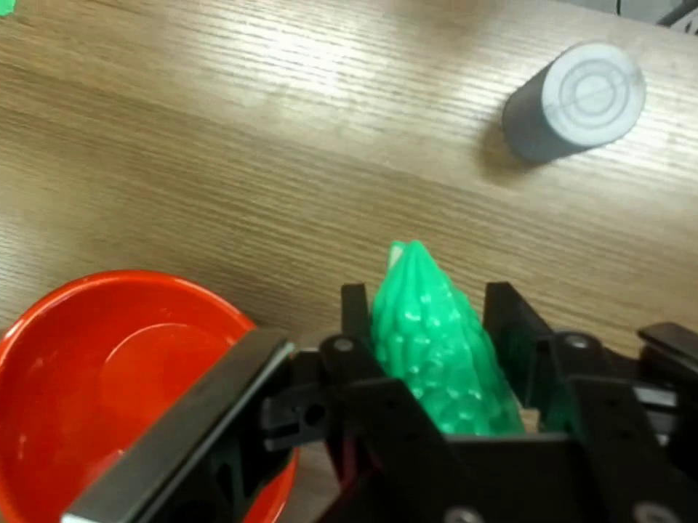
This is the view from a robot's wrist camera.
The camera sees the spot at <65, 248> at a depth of 0.305 meters.
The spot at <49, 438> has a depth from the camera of 0.280 meters.
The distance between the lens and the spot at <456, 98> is 0.290 meters.
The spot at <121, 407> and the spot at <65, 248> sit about 0.097 meters from each other.
